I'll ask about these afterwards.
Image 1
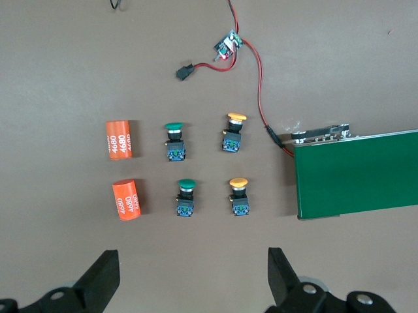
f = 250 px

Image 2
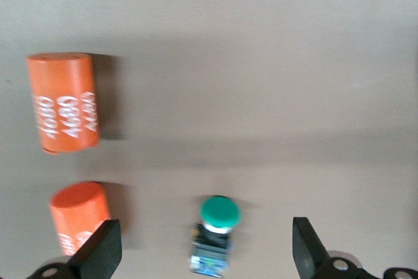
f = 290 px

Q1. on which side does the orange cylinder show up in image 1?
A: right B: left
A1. B

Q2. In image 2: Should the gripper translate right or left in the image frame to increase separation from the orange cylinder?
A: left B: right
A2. B

